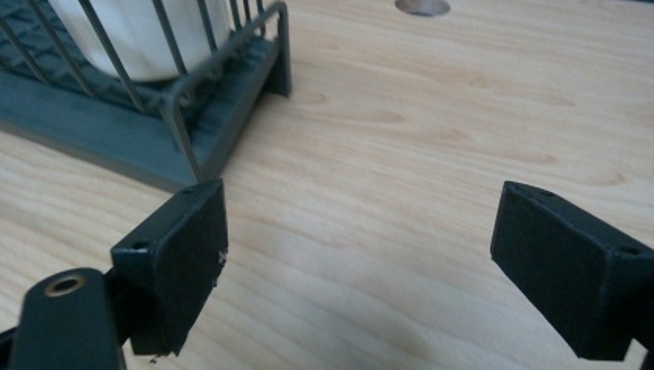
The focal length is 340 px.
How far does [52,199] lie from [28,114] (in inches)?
2.10

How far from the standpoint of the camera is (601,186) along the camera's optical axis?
17.1 cm

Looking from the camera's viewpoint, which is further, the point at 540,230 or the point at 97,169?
the point at 97,169

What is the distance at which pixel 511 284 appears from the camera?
13.8cm

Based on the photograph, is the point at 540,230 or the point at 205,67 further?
the point at 205,67

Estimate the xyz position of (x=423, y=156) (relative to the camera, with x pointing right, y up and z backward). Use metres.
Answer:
(0.052, 0.015, -0.184)

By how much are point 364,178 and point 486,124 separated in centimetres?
8.7

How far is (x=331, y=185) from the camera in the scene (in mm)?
172

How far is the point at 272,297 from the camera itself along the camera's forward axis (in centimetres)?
13.5

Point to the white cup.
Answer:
(142, 36)

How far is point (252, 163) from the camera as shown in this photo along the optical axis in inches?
7.11

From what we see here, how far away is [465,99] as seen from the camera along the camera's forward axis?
21.7 cm

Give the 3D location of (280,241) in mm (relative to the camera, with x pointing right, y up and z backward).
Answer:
(-21, -25, -151)

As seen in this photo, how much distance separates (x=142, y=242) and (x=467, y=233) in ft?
0.440

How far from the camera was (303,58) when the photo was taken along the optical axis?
24.8 cm

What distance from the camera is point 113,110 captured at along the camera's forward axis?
17.6cm

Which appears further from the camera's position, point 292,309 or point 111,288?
point 292,309

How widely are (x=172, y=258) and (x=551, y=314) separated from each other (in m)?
0.082
